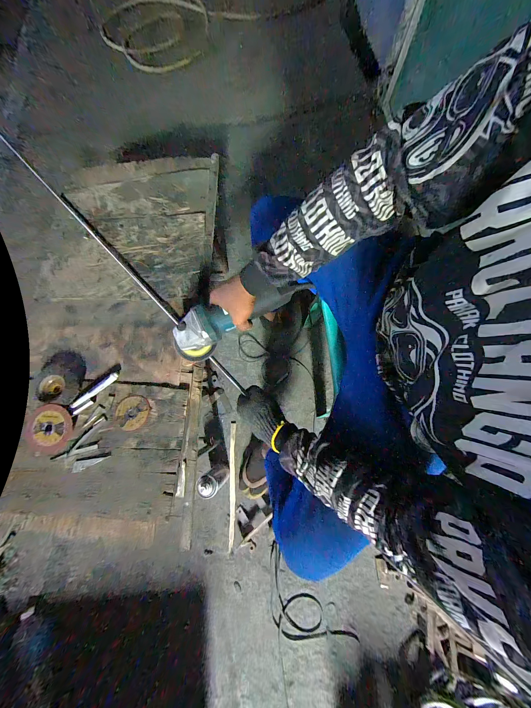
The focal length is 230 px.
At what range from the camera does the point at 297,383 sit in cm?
88.4

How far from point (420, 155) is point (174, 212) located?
0.58 metres

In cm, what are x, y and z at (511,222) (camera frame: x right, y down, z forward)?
(17.5, -9.3, 16.6)

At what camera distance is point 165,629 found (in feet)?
2.17

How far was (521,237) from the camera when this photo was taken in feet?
0.56

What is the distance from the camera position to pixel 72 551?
0.40m

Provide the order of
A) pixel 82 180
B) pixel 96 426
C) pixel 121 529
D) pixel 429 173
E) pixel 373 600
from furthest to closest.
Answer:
pixel 373 600
pixel 82 180
pixel 96 426
pixel 121 529
pixel 429 173

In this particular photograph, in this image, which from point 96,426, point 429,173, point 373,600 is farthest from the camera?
point 373,600

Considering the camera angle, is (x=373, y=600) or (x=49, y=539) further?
(x=373, y=600)

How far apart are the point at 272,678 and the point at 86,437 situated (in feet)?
2.86

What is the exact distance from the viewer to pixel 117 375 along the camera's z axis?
504 millimetres

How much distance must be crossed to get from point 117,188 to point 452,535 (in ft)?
3.06

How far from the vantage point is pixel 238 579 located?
73.9 centimetres

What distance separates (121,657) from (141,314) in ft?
2.77

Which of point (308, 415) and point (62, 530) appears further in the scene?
point (308, 415)

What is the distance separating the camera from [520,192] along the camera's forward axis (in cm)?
15.8

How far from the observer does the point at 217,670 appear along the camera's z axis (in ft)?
2.18

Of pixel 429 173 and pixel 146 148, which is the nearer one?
pixel 429 173

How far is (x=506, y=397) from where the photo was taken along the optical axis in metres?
0.18

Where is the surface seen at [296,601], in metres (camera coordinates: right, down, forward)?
(0.094, 0.752, 0.713)

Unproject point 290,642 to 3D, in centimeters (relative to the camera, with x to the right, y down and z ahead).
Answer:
(7.2, 84.5, 68.7)

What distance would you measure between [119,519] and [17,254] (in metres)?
0.68

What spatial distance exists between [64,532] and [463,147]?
0.72m
